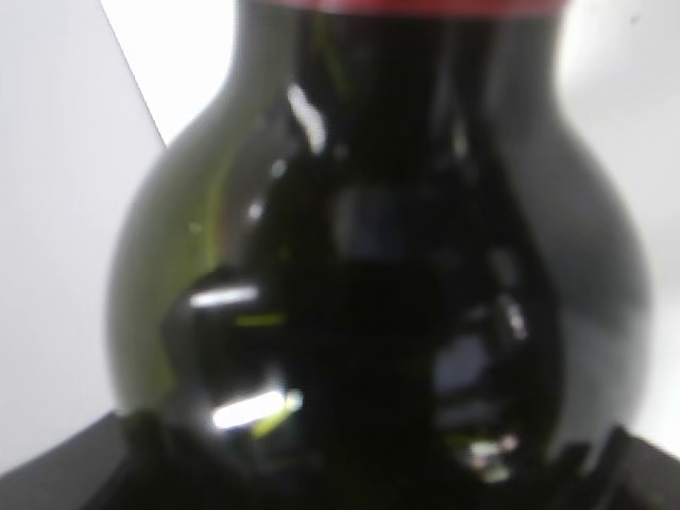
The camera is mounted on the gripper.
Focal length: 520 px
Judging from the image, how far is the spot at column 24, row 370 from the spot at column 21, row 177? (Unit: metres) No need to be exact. Approximately 0.12 m.
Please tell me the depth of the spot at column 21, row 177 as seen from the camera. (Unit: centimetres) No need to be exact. Approximately 34 cm.
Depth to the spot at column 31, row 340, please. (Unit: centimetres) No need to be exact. Approximately 32 cm.
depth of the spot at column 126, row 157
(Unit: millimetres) Approximately 371 mm.
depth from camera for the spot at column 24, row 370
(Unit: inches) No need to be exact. Approximately 12 in.
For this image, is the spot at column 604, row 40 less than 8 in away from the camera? Yes.
